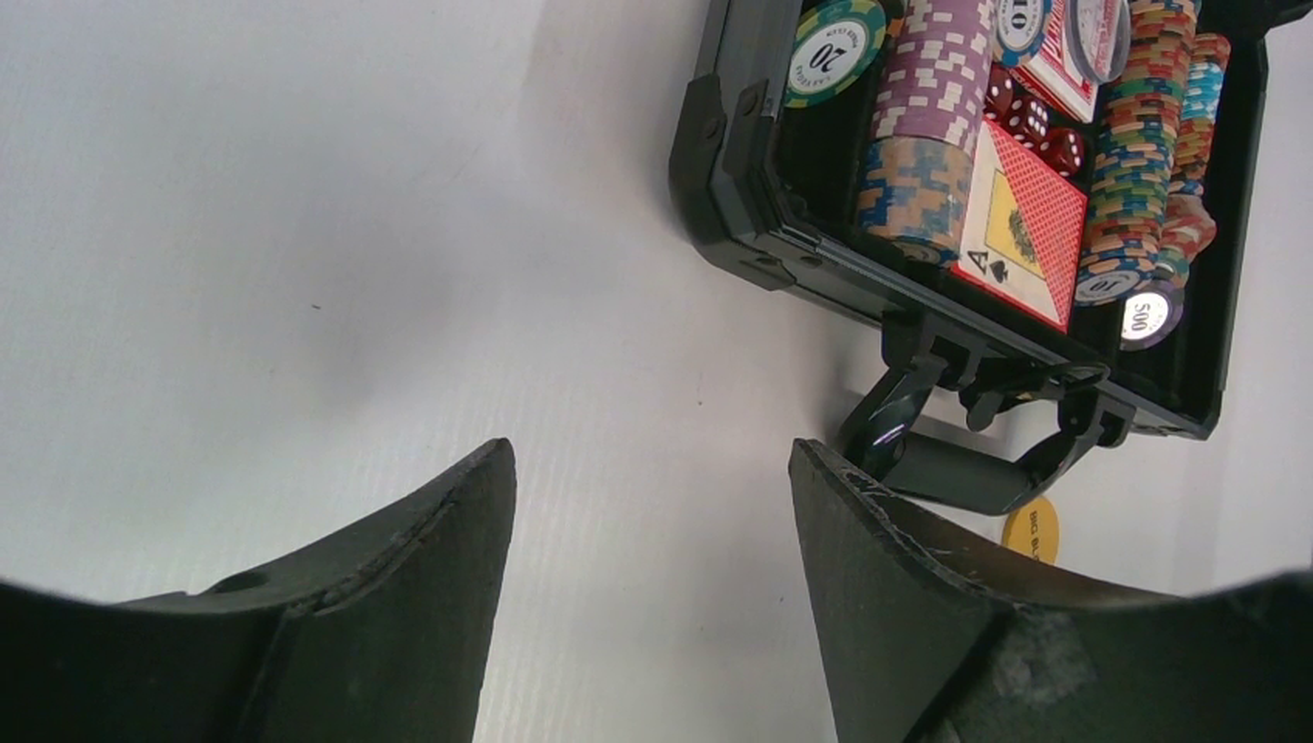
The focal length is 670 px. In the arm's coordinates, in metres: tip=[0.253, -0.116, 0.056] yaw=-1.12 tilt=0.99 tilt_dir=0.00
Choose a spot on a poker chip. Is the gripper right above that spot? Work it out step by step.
Poker chip: pixel (937, 65)
Where the gripper would land: (557, 433)
Gap right in the image: about 0.114 m
Gap up in the image: about 0.115 m
Image right, in the arm's axes = (cos(yaw), sin(yaw)) = (cos(-1.12), sin(-1.12)) = (0.436, -0.900)
Image up, in the arm's axes = (-sin(yaw), cos(yaw)) = (0.900, 0.436)
Move = gap right * image right + gap up * image up = 0.114 * (0.436, -0.900) + 0.115 * (0.900, 0.436) = (0.153, -0.052) m
Goal = tip + move = (0.253, -0.116) + (0.153, -0.052) = (0.406, -0.168) m
Length of the move = sqrt(0.153^2 + (-0.052)^2) = 0.162 m
Lined up (within 0.02 m)? 0.162 >= 0.02, so no
